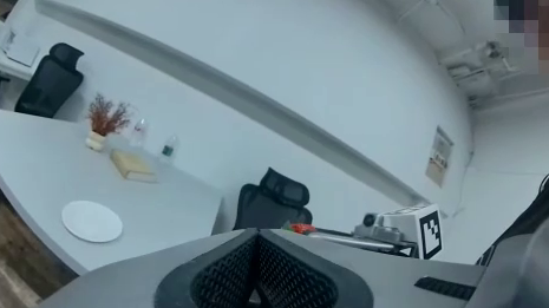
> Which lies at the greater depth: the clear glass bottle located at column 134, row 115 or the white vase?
the clear glass bottle
